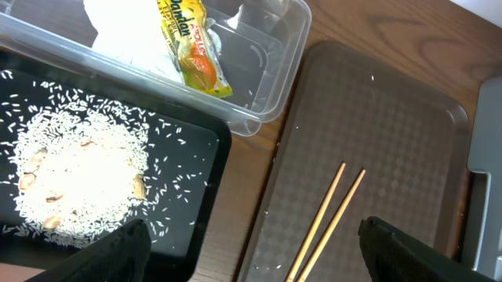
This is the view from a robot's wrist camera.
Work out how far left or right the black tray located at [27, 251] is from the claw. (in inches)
left: 9.2 inches
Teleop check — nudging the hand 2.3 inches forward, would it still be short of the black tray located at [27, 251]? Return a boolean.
true
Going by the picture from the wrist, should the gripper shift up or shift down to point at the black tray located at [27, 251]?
down
